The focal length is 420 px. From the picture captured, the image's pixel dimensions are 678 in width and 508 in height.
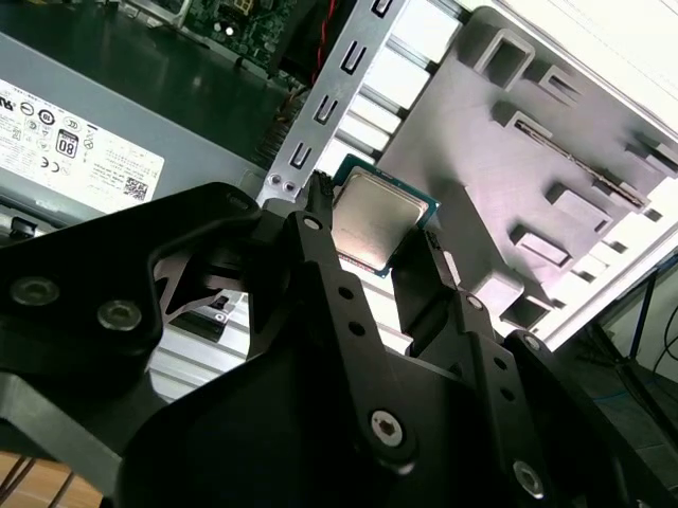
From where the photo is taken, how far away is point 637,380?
3.699 feet

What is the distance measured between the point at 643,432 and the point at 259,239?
261.0cm

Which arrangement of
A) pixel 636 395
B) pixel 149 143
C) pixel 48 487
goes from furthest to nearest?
1. pixel 636 395
2. pixel 48 487
3. pixel 149 143

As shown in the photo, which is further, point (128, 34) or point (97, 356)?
point (128, 34)

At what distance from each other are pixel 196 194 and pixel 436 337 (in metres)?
0.08

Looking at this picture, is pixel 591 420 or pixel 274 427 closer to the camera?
pixel 274 427

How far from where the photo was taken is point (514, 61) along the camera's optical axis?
0.28 metres

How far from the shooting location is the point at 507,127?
0.31 metres

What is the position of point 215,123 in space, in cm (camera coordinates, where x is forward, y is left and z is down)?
(20.9, 6.1, -6.4)

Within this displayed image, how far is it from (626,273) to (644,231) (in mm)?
48

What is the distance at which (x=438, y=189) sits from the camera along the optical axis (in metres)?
0.36

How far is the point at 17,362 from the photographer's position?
0.197ft

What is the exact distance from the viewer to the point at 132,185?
0.20 meters

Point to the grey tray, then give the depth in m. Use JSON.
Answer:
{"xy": [466, 118], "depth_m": 0.330}

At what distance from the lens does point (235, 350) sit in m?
0.48

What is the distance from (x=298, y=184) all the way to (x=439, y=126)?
0.633ft

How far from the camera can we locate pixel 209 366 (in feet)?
1.62

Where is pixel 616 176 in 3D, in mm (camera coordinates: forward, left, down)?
(350, -234, -64)
